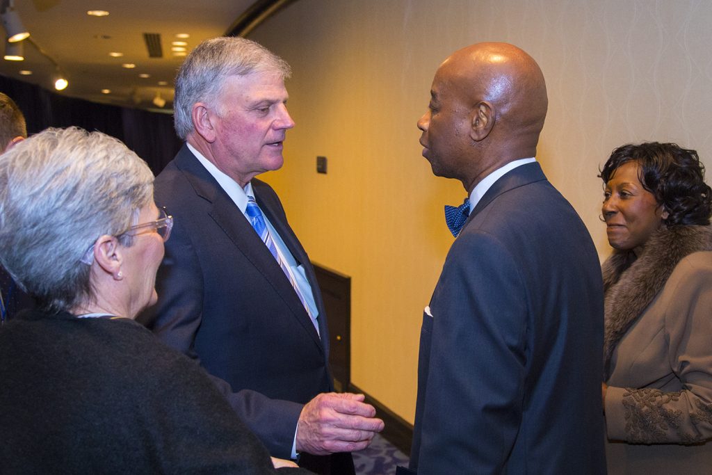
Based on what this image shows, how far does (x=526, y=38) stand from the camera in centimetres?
292

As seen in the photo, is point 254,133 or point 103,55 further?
point 103,55

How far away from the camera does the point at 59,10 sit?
6.89 m

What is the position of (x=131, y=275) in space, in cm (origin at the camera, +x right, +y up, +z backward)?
(-40, -7, -116)

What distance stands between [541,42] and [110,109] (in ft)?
51.3

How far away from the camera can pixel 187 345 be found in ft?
4.98

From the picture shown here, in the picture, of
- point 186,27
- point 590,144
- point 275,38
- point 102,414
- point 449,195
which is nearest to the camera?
point 102,414

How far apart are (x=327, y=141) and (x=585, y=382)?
3694 millimetres

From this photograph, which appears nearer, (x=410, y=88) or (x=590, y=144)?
(x=590, y=144)

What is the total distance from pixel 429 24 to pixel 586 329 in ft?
8.39

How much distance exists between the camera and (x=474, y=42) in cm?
322

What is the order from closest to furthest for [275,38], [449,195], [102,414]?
[102,414] → [449,195] → [275,38]

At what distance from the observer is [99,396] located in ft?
3.23

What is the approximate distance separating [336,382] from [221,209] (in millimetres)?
3397

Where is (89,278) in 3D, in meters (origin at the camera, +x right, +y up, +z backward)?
(-0.45, -0.07, -1.11)

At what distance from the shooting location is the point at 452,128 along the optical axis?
157 centimetres

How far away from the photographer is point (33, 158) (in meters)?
1.09

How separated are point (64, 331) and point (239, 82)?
3.31 ft

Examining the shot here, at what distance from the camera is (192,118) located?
1857mm

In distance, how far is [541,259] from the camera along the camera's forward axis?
4.53 feet

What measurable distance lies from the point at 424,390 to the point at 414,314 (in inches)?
91.9

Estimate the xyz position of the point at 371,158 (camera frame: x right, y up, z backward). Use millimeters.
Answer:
(102, 513, -4281)

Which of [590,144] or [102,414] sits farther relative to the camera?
[590,144]
